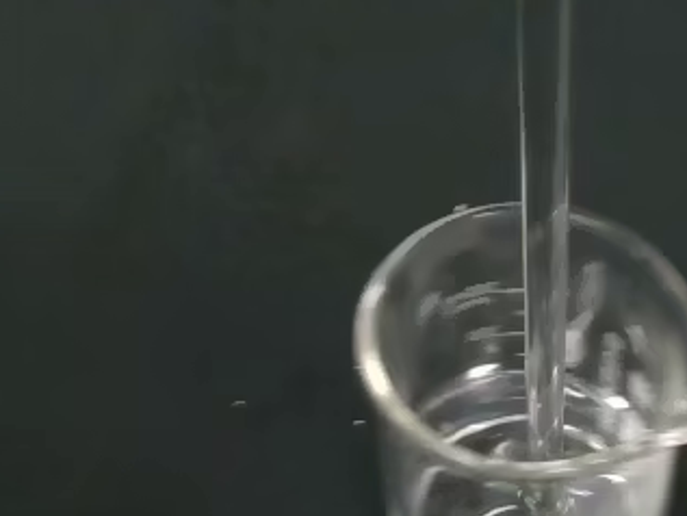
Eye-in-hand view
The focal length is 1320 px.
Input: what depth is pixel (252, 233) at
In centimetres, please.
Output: 41.0 centimetres
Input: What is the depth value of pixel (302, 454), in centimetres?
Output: 35.9 centimetres
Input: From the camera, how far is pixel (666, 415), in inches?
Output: 10.8 inches
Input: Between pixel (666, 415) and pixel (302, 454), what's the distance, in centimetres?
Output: 11.8 centimetres
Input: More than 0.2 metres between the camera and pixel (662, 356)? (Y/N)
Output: Y
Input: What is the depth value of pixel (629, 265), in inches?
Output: 11.1 inches
